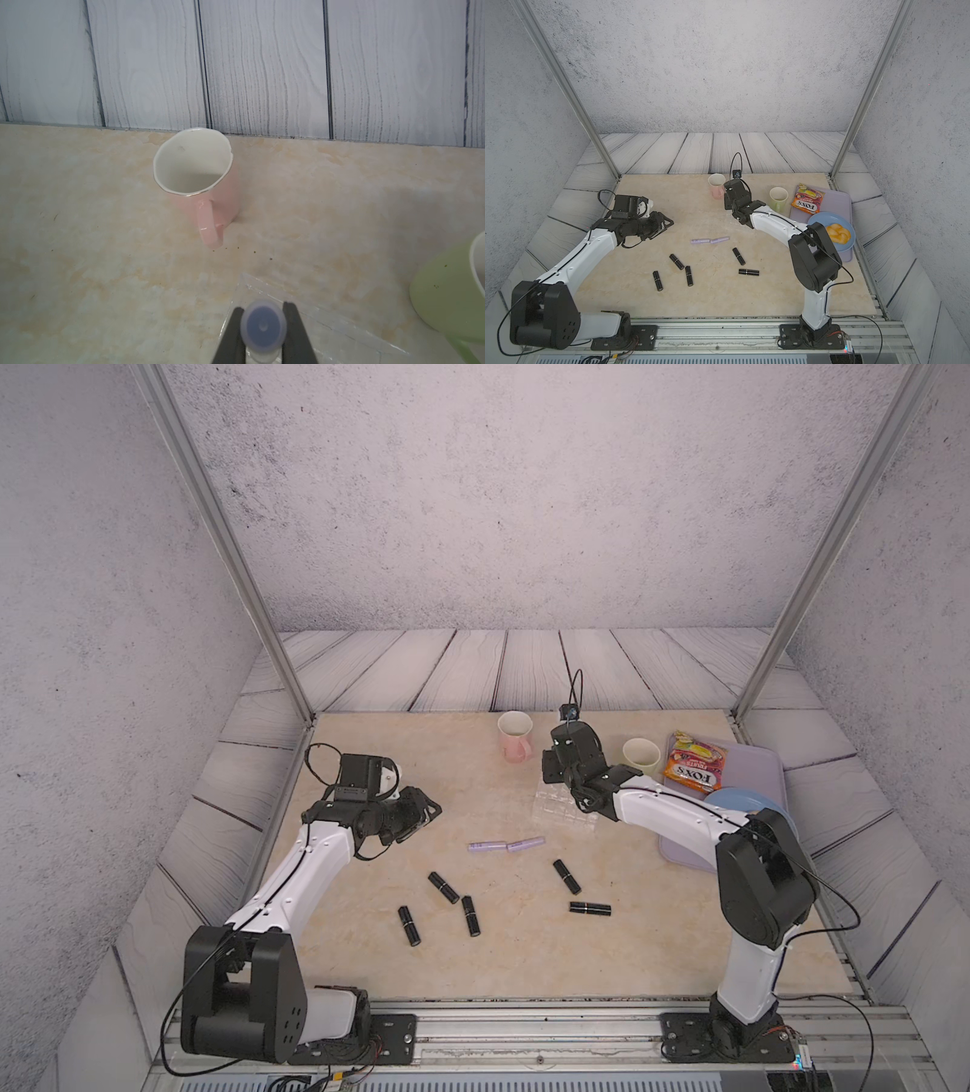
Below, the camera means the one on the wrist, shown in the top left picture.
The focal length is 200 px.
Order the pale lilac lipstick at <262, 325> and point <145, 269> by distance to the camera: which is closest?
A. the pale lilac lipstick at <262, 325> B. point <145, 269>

A.

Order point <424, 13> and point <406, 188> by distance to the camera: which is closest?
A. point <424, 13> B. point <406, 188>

A.

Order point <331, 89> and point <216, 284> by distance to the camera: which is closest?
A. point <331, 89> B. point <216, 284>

B.

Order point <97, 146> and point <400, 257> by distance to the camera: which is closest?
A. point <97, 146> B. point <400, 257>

B.

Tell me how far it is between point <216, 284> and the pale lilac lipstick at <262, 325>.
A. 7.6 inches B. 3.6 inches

A.

